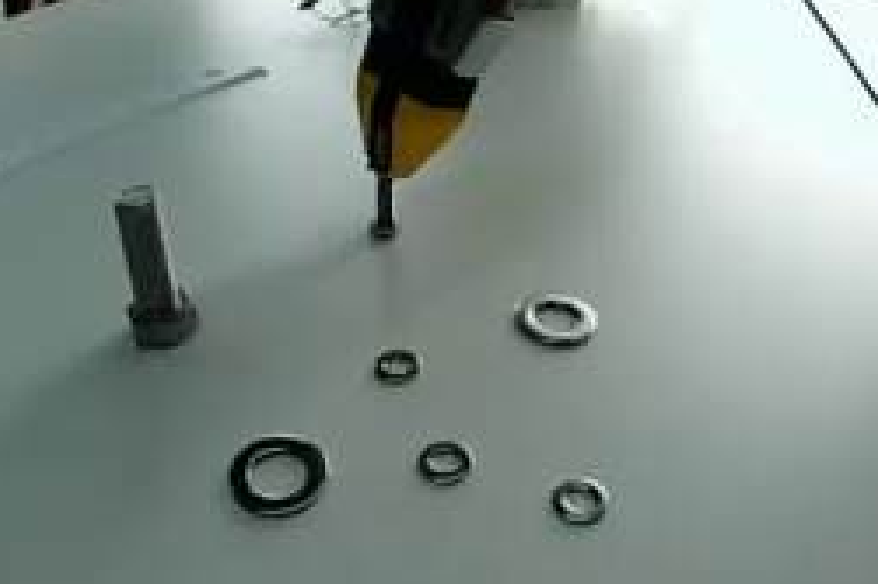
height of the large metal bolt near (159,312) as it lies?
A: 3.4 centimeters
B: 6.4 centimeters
B
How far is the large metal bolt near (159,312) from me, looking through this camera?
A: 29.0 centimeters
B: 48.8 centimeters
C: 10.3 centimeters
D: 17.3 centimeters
A
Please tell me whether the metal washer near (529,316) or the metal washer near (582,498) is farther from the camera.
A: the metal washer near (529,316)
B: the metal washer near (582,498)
A
